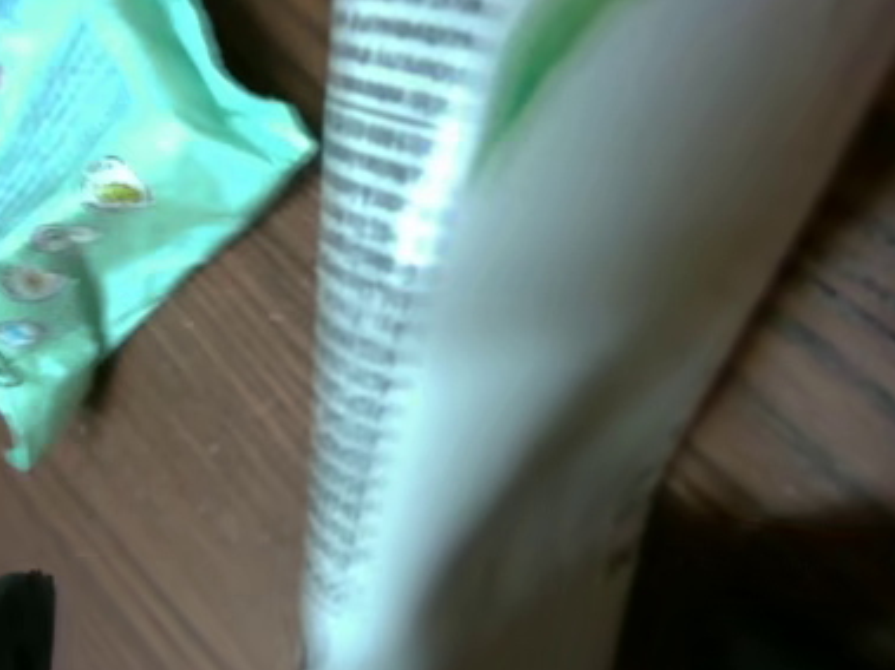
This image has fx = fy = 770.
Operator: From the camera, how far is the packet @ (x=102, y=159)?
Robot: 12.8 centimeters.
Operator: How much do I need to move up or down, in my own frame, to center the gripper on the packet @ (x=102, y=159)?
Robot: Up: 4.5 centimeters.
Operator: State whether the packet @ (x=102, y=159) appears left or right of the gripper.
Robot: Left.
